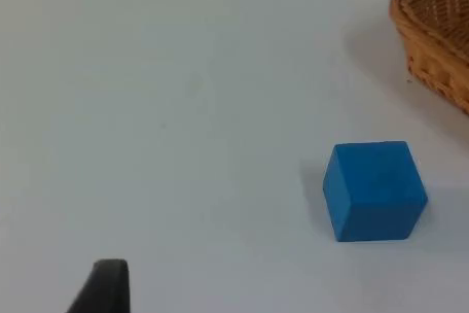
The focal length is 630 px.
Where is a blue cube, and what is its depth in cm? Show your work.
Position in the image: (374, 194)
Edge pixels: (325, 193), (424, 189)
Span in the image = √((424 - 325)² + (193 - 189)²) = 99 px
True span ≈ 6.8 cm
Distance = focal length × true span / span in the image = 630 × 6.8 / 99 = 43.3 cm
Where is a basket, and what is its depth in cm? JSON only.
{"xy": [430, 10], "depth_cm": 52.7}
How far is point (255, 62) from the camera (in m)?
0.56
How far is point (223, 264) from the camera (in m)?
0.44
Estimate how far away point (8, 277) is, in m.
0.43
